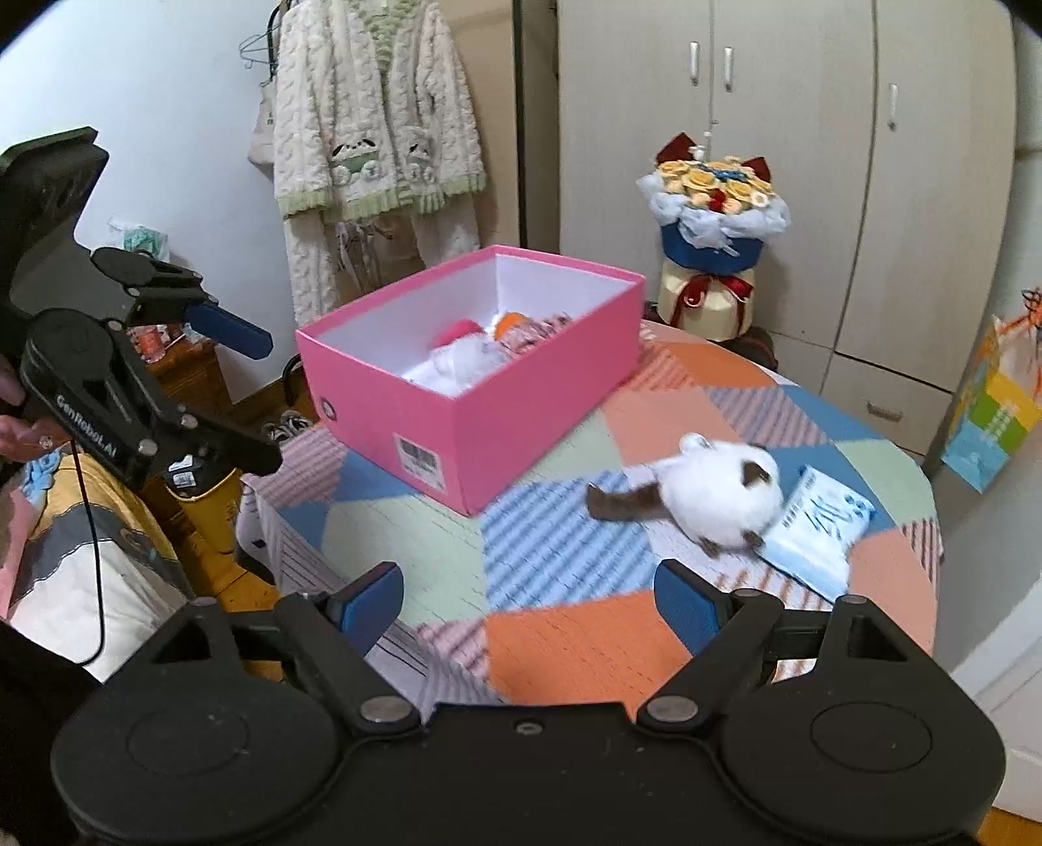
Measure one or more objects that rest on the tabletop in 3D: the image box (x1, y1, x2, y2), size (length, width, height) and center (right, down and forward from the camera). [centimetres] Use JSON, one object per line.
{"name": "white plush toy", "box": [587, 433, 783, 558], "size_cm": [13.4, 6.6, 6.9], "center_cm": [12.1, 4.6, 33.6]}

